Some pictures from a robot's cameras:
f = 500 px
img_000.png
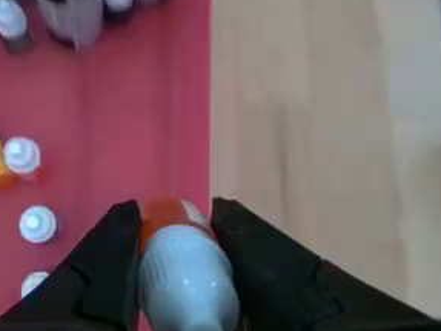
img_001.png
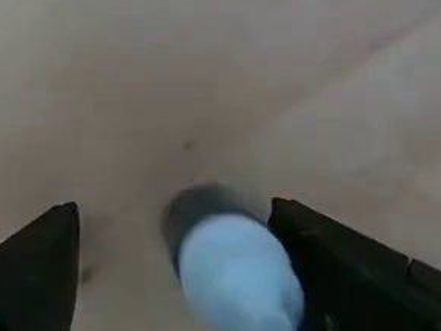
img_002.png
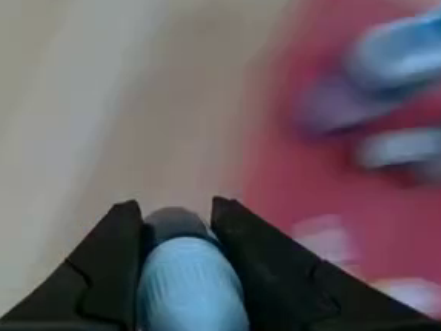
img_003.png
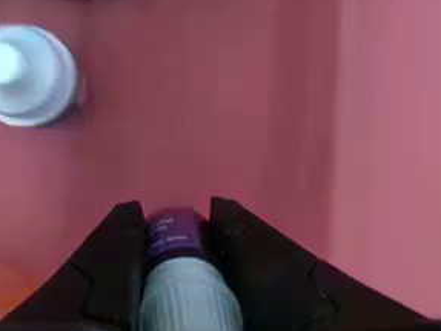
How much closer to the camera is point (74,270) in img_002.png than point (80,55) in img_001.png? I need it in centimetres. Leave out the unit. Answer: 3.4
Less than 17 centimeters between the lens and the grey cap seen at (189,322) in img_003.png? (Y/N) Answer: Y.
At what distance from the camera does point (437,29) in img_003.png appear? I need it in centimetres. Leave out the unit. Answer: 14.5
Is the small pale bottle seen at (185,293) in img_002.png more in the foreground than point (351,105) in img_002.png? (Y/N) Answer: Y.
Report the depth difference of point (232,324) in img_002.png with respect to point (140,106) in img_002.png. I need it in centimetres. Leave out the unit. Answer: -21.5
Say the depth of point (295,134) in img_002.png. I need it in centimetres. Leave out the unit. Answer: 31.3
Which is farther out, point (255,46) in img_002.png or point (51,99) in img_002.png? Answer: point (255,46) in img_002.png
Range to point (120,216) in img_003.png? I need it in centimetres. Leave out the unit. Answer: 9.5
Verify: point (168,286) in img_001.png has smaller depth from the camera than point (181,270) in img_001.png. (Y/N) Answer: N.
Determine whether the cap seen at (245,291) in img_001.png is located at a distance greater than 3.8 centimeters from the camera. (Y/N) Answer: Y.
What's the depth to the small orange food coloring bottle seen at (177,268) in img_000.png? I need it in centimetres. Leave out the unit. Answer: 7.8
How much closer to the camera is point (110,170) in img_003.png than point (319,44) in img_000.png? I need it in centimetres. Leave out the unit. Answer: 21.1
